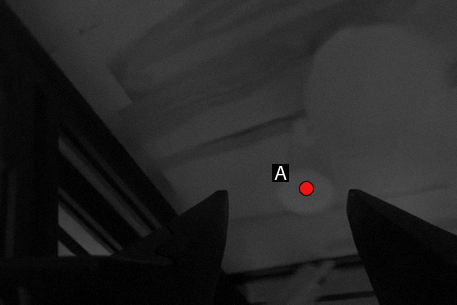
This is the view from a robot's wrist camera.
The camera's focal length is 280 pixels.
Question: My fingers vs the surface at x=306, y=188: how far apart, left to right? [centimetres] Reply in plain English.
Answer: It comes to 0.9 cm right.

